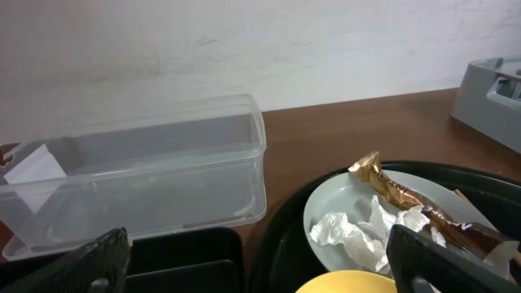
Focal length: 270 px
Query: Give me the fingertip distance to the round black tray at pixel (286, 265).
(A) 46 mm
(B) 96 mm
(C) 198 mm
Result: C
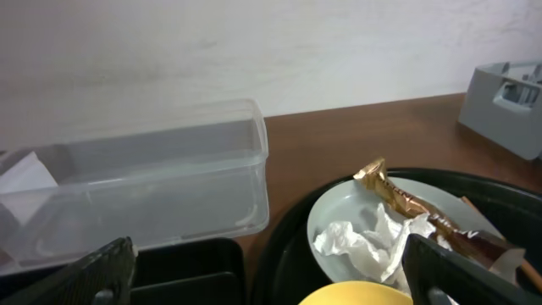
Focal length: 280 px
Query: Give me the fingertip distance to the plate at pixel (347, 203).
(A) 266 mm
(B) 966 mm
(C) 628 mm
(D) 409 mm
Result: A
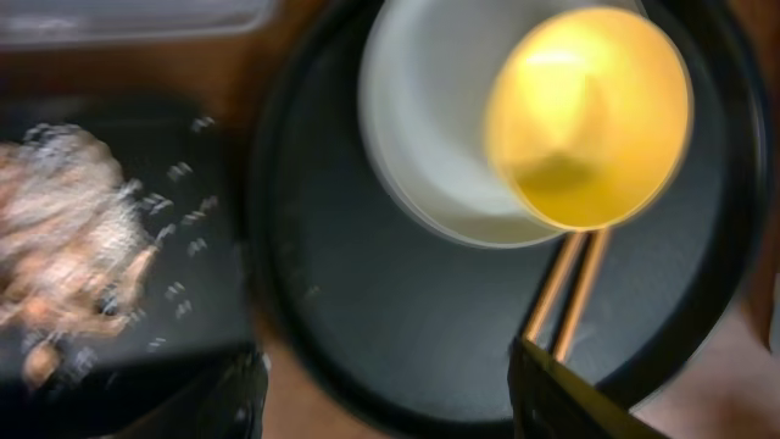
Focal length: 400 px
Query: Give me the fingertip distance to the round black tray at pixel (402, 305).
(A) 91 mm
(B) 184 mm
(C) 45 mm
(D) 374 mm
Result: B
